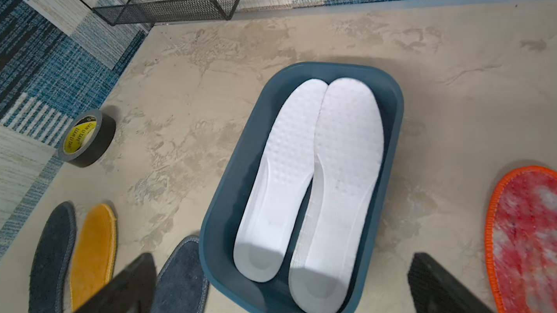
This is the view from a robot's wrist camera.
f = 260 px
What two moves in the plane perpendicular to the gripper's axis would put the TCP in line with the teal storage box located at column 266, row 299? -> Left: 1.8 centimetres / down: 16.0 centimetres
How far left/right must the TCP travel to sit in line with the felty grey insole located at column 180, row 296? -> Left: 12.4 centimetres
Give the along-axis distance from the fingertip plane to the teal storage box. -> 8.8 centimetres
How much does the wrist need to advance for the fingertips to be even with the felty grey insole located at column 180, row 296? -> 12.9 centimetres
